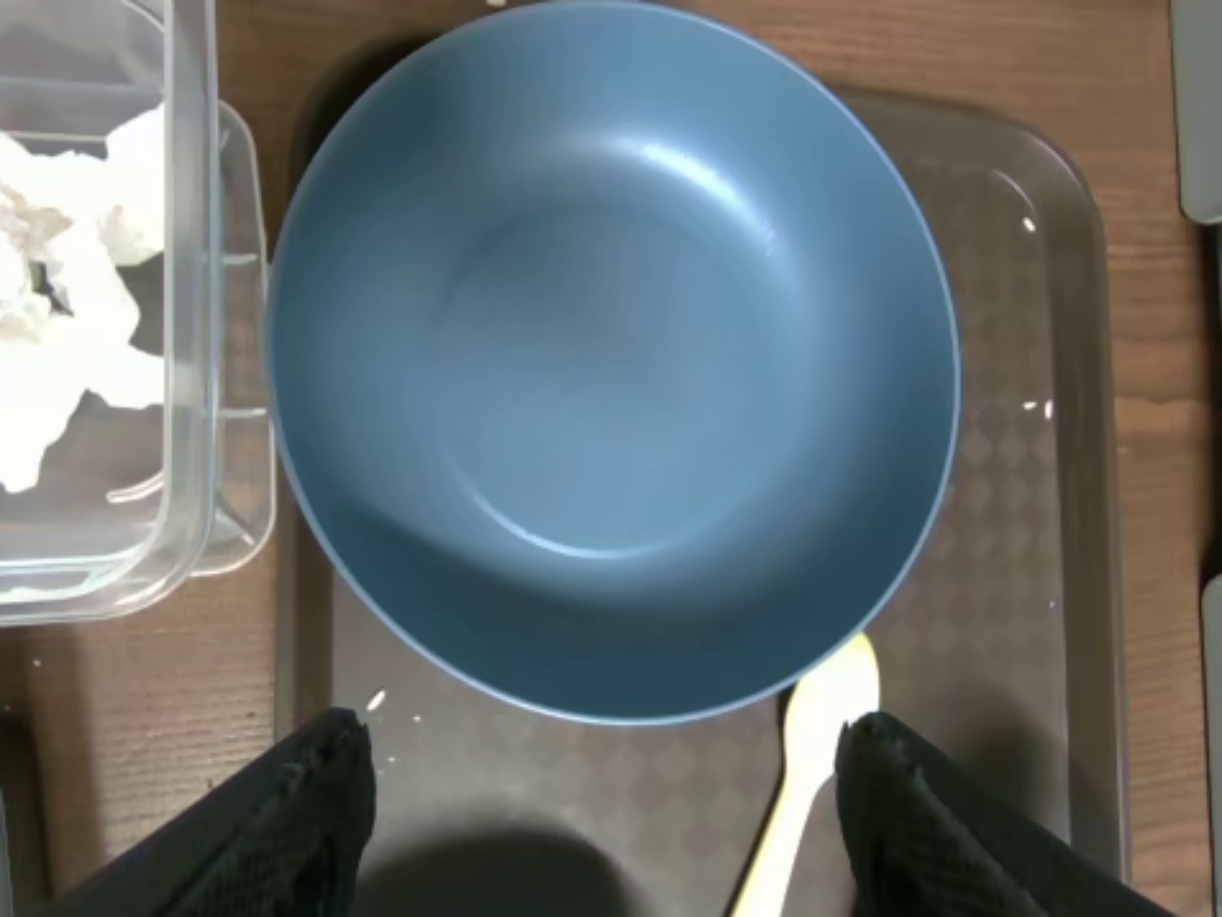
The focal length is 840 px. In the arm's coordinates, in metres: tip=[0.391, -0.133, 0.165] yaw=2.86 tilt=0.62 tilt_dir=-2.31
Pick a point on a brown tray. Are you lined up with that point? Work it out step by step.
Brown tray: pixel (616, 805)
Spot straight below the gripper: (451, 634)
Error right in the picture ~ 0.060 m
Error up in the picture ~ -0.061 m
Picture right, in the arm's axes = (cos(yaw), sin(yaw)) = (cos(2.86), sin(2.86)) = (-0.961, 0.278)
Picture up, in the arm's axes = (-sin(yaw), cos(yaw)) = (-0.278, -0.961)
Move = error right * picture right + error up * picture up = 0.060 * (-0.961, 0.278) + (-0.061) * (-0.278, -0.961) = (-0.041, 0.075) m
Goal = tip + move = (0.391, -0.133) + (-0.041, 0.075) = (0.350, -0.058) m
Length of the move = sqrt((-0.041)**2 + 0.075**2) = 0.085 m
Lined up (within 0.02 m)? 0.085 >= 0.02, so no
